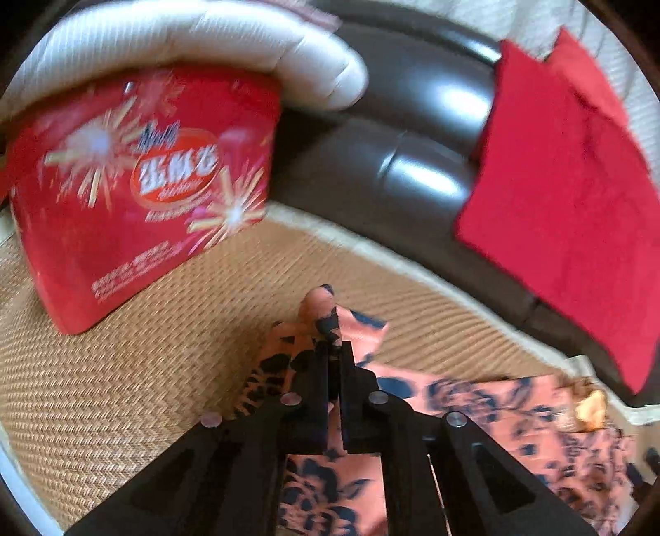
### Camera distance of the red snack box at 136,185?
Approximately 15.1 cm.

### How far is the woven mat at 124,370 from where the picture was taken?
Approximately 14.6 cm.

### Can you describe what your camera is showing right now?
My black gripper is over a salmon-pink floral cloth on a tan woven mat, with a red package at the left and a red cloth draped over a dark brown leather-like sofa back.

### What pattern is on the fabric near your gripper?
It has dark blue flowers and leaves on a salmon-pink background.

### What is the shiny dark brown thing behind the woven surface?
It looks like the padded back of a leather-style sofa.

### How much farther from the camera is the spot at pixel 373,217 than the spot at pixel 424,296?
Approximately 5.3 cm.

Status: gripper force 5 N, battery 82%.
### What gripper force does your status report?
The reported gripper force is 5 N.

